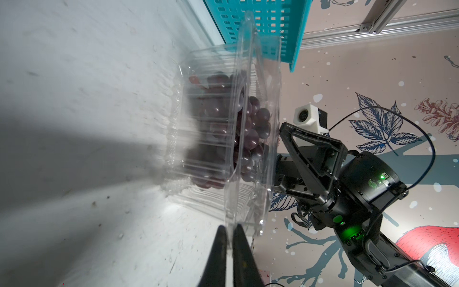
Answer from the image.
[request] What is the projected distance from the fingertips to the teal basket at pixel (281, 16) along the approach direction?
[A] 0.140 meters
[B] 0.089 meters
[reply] A
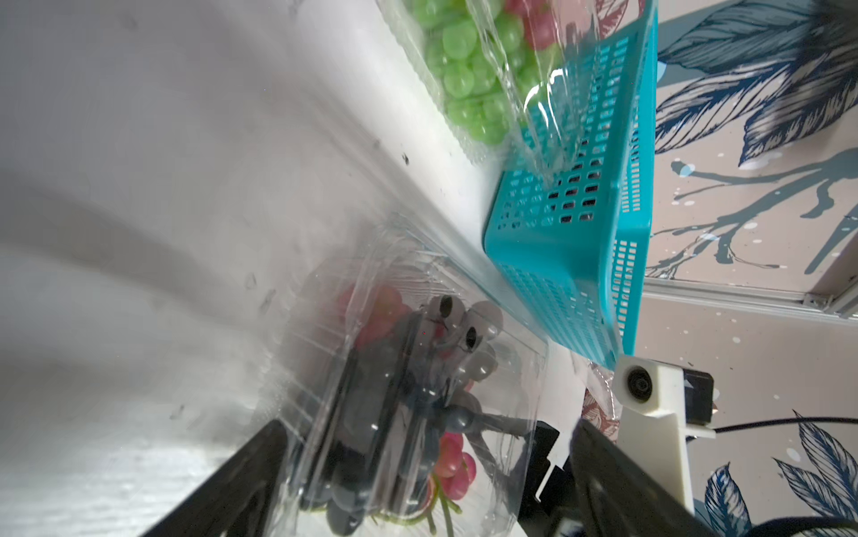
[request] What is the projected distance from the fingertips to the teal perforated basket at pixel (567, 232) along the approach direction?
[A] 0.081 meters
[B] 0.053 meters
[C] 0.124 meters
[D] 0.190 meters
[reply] C
